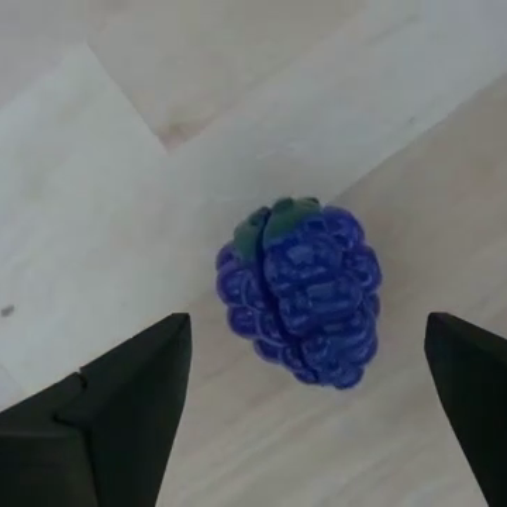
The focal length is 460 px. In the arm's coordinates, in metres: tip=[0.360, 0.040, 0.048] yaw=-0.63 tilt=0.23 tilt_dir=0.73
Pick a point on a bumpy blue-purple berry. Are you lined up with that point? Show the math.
Bumpy blue-purple berry: at (300, 293)
Going straight down, the gripper lands at: (307, 322)
Offset right in the image ≈ -0.002 m
Offset up in the image ≈ 0.007 m
Image right, in the arm's axes = (cos(yaw), sin(yaw)) = (cos(-0.63), sin(-0.63)) = (0.808, -0.589)
Image up, in the arm's axes = (-sin(yaw), cos(yaw)) = (0.589, 0.808)
Move = offset right × image right + offset up × image up = -0.002 × (0.808, -0.589) + 0.007 × (0.589, 0.808) = (0.003, 0.007) m
Goal = tip + move = (0.360, 0.040) + (0.003, 0.007) = (0.363, 0.047) m
Length of the move = √(0.003² + 0.007²) = 0.008 m
Lined up (within 0.02 m)? 0.008 < 0.02, so yes
